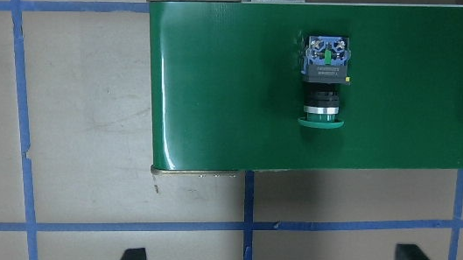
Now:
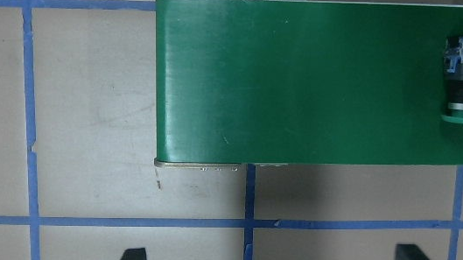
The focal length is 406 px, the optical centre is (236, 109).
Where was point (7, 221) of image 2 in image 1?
[4, 227]
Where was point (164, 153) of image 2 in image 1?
[161, 161]
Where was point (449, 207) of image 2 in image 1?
[450, 206]
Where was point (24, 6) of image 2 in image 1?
[13, 9]
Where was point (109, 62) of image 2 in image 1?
[103, 66]
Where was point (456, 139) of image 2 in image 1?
[458, 142]
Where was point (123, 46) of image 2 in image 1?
[117, 50]
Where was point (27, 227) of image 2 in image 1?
[24, 233]
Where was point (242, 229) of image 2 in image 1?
[241, 232]
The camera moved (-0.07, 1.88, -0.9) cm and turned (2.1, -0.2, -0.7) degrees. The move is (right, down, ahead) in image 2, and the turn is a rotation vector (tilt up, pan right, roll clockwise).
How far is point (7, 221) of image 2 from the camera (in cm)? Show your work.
Match in image 1: (4, 227)
Lens distortion: small
With the camera's turn undone = (4, 227) rotated by (-2.1, 0.2, 0.7) degrees = (2, 240)
Disparity in y = 240 - 221 = 19 px
Pixels from centre = 240 - 109 = 131 px
Depth = (focal length * move down - pixels from centre * move ahead) / disparity = (406 * 1.88 - 131 * (-0.9)) / 19 = (763.28 - (-117.9)) / 19 = 881.18 / 19 = 46.4 cm
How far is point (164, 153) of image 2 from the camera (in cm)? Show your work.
Match in image 1: (161, 161)
Lens distortion: small
With the camera's turn undone = (161, 161) rotated by (-2.1, 0.2, 0.7) degrees = (161, 175)
Disparity in y = 175 - 153 = 22 px
Pixels from centre = 175 - 109 = 66 px
Depth = (focal length * move down - pixels from centre * move ahead) / disparity = (406 * 1.88 - 66 * (-0.9)) / 22 = (763.28 - (-59.4)) / 22 = 822.68 / 22 = 37.4 cm
